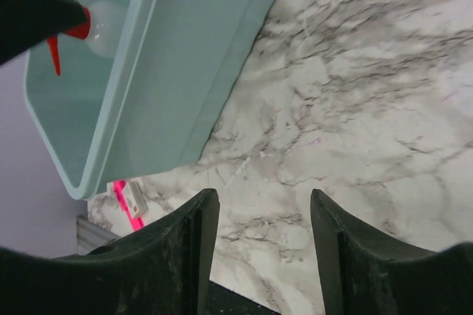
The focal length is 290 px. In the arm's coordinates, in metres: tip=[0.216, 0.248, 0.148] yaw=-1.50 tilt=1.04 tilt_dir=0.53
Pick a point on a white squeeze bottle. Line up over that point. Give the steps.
White squeeze bottle: at (98, 31)
Spot straight below the gripper: (358, 180)
Error right in the image ≈ -0.238 m
Error up in the image ≈ 0.161 m
Image right, in the arm's axes = (cos(yaw), sin(yaw)) = (cos(-1.50), sin(-1.50)) = (0.071, -0.997)
Image up, in the arm's axes = (-sin(yaw), cos(yaw)) = (0.997, 0.071)
Move = error right * image right + error up * image up = -0.238 * (0.071, -0.997) + 0.161 * (0.997, 0.071) = (0.144, 0.249) m
Goal = tip + move = (0.216, 0.248) + (0.144, 0.249) = (0.360, 0.497) m
Length of the move = sqrt(0.144^2 + 0.249^2) = 0.288 m
Lined up before the move (within 0.02 m)? 0.288 >= 0.02, so no
